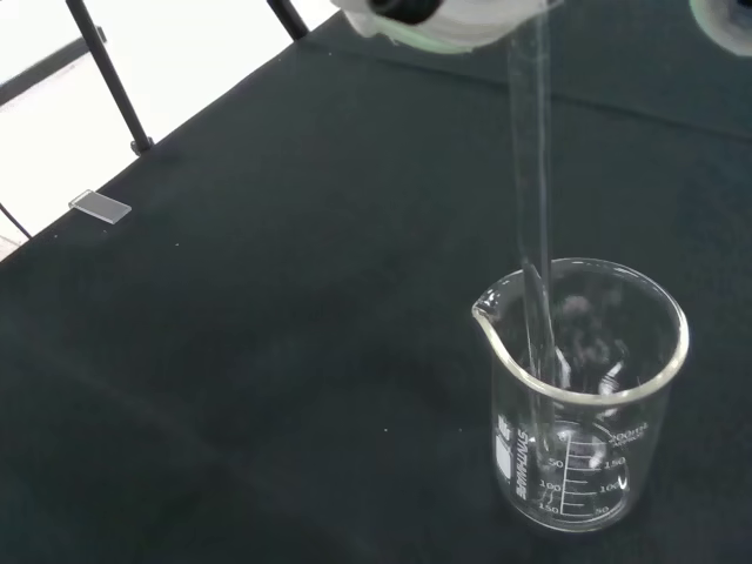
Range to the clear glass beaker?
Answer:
Its depth is about 10.0 in.
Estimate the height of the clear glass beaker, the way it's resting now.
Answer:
Its top is 3.9 in up.
